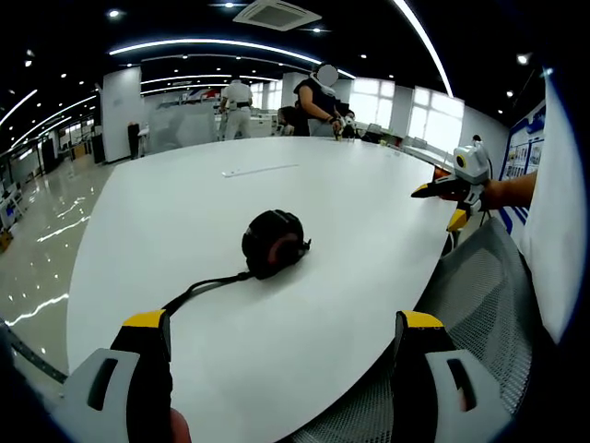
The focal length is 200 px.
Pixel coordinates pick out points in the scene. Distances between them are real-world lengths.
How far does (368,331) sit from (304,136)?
1626 mm

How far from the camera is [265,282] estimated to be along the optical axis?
26.1cm

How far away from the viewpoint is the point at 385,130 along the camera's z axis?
4.75 meters

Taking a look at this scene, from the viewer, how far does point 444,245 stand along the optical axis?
38.6 centimetres

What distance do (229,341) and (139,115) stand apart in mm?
6356

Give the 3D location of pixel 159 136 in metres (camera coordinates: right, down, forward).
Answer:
(-0.777, -0.521, 0.866)

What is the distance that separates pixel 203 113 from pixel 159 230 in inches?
39.91

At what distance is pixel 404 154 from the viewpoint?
5.212 ft

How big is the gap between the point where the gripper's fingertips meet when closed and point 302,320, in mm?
117

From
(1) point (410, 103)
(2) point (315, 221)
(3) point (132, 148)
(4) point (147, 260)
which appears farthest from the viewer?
(1) point (410, 103)

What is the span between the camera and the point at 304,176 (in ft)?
2.08

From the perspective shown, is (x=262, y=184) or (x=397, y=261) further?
(x=262, y=184)

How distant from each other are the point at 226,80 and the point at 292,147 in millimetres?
6606

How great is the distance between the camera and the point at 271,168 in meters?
0.67

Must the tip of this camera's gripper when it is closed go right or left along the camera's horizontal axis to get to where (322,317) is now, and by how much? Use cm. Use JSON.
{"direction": "right", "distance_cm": 3.5}

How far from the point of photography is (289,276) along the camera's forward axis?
0.28 m

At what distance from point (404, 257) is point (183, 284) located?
1.259 feet

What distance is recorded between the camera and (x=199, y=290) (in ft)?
0.77

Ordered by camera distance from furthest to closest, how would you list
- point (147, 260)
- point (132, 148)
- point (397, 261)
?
point (132, 148) > point (397, 261) > point (147, 260)

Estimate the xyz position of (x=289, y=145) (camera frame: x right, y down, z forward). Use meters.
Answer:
(-0.008, -0.462, 1.071)

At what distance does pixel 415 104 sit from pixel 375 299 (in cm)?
613.0

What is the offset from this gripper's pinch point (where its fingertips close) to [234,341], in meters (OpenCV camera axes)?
(-0.067, 0.072, 0.067)

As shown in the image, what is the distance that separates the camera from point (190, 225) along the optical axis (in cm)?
35.0

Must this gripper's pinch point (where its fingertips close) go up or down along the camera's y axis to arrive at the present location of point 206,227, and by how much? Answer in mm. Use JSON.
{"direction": "up", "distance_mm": 53}

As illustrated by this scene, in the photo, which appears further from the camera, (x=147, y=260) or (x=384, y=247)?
(x=384, y=247)

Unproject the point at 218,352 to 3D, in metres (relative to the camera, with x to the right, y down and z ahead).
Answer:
(-0.080, 0.138, 0.169)
